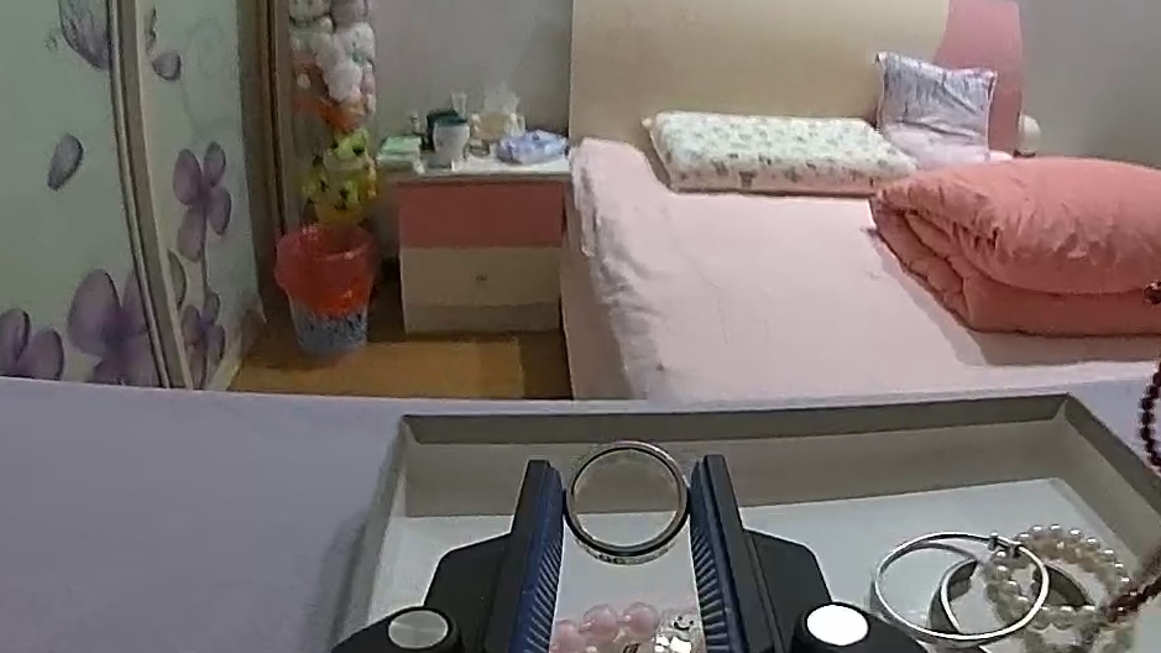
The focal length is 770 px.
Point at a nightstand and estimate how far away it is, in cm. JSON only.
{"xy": [480, 228], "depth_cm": 190.2}
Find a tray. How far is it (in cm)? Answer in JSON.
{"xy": [851, 484], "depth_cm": 31.9}
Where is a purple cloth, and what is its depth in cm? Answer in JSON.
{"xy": [6, 557], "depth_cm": 22.3}
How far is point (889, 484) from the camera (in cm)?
32.0
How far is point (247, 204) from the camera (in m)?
1.861
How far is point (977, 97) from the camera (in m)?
2.123
